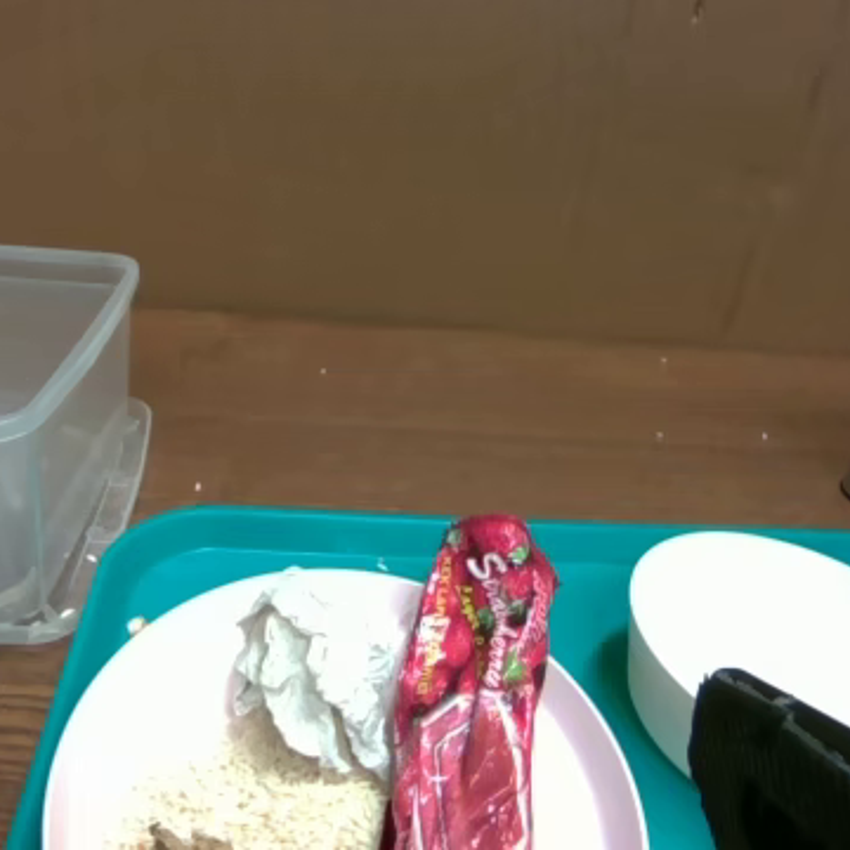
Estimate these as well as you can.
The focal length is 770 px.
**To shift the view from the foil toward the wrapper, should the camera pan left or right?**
right

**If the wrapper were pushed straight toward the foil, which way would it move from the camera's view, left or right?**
left

